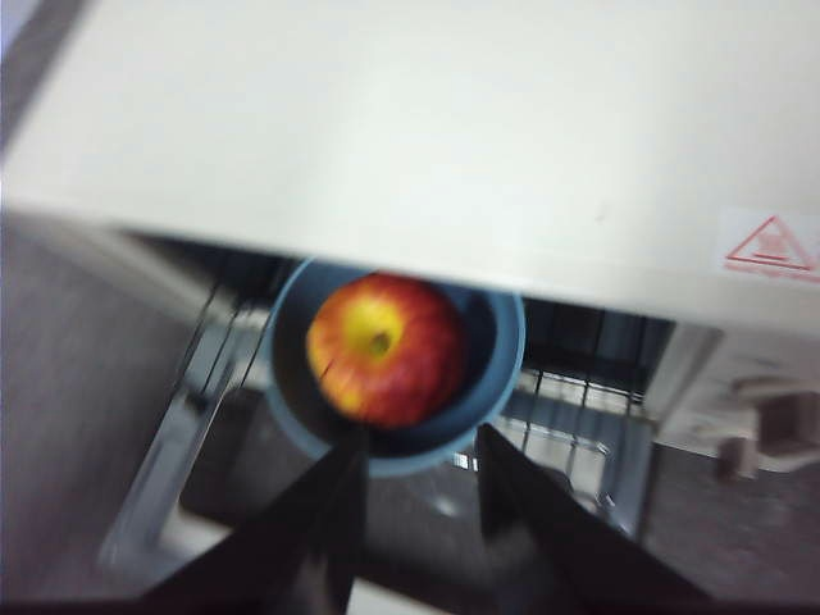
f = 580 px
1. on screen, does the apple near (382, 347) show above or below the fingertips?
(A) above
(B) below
A
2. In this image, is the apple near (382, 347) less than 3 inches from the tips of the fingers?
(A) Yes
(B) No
B
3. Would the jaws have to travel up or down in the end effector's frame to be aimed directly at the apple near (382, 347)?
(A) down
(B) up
A
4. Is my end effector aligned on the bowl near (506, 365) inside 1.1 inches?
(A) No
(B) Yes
A
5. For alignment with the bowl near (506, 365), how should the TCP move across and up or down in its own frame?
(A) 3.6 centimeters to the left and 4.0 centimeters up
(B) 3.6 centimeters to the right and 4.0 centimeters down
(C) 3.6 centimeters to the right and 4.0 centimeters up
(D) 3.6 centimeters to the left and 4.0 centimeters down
B
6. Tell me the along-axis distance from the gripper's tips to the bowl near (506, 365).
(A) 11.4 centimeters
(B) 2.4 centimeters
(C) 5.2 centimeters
A
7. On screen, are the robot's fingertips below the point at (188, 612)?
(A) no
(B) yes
A
